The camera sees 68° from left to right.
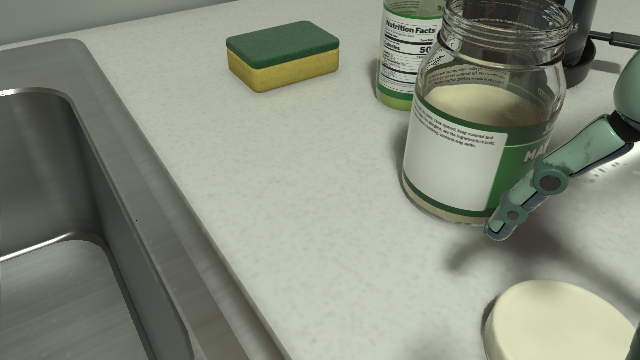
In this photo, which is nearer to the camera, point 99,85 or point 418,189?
point 418,189

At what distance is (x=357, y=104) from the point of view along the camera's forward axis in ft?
1.39

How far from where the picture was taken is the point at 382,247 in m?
0.29

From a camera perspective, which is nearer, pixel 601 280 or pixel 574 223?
pixel 601 280

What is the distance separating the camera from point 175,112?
1.339ft

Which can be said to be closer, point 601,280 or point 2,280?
point 601,280

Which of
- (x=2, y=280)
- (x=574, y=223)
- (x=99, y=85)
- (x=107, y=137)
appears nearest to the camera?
(x=574, y=223)

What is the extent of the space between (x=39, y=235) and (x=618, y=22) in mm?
721

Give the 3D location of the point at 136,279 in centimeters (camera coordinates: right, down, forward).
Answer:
(-14.0, 7.6, 36.3)

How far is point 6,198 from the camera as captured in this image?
474mm

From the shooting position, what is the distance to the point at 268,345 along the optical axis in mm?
232

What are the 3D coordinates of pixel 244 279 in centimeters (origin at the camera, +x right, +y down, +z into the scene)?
(-4.3, 5.6, 26.9)

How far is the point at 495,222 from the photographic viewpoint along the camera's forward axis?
20.7 centimetres

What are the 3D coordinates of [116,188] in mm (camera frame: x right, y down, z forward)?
(-140, 6, 326)

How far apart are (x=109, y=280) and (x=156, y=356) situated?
4.43 inches

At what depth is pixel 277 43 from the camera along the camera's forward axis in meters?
0.45

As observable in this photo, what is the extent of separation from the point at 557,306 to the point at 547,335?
20mm

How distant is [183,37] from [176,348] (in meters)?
0.37

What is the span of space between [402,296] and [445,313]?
24 millimetres

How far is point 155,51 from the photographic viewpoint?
0.50 meters

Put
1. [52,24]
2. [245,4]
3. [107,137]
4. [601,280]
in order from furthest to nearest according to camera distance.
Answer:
[245,4], [52,24], [107,137], [601,280]

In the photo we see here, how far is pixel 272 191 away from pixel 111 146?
136mm

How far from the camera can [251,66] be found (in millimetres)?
420
